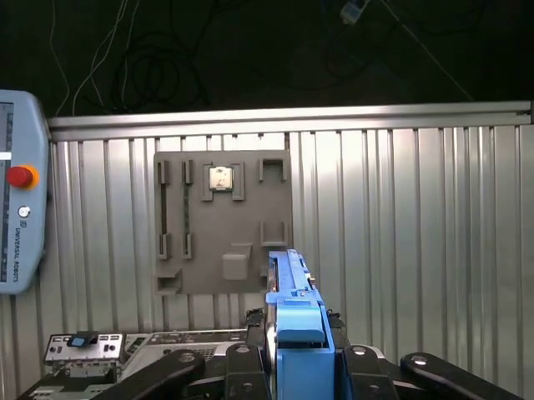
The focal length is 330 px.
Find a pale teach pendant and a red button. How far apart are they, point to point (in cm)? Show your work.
Pale teach pendant: at (16, 209), depth ≈ 46.7 cm
Red button: at (19, 177), depth ≈ 44.8 cm
Offset across the image ≈ 4.9 cm
Depth offset = 46.7 − 44.8 = 1.9 cm
Straight-line distance = √(offset across the image² + depth offset²) = √(4.9² + 1.9²) = 5.3 cm
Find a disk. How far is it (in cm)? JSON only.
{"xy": [294, 312], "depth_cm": 12.2}
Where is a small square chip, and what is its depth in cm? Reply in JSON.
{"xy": [220, 178], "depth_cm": 48.4}
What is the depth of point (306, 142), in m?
0.504
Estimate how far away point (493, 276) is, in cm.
51.2
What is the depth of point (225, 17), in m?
1.301
